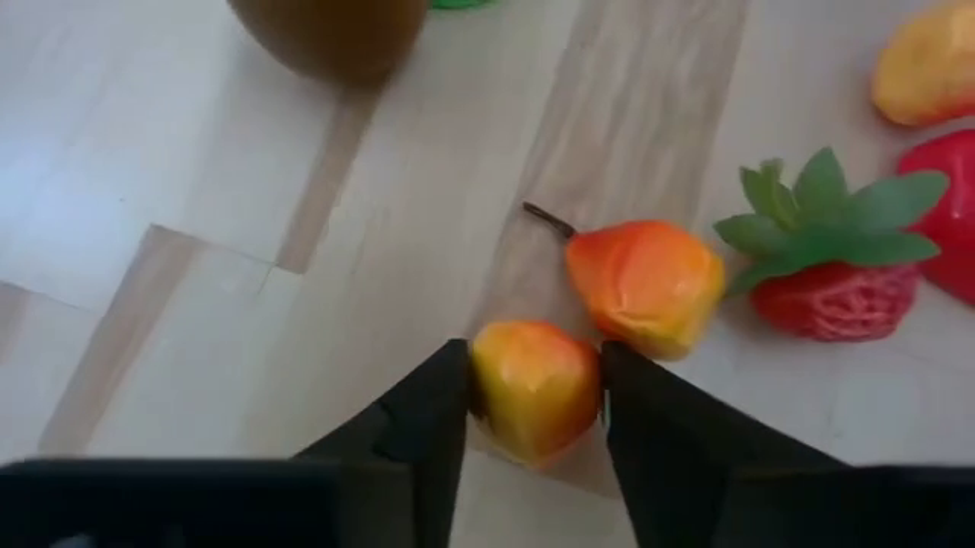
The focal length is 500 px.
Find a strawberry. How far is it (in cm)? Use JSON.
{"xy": [831, 276], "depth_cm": 9.9}
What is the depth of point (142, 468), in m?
0.035
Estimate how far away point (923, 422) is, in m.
0.118
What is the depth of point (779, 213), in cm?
10.3
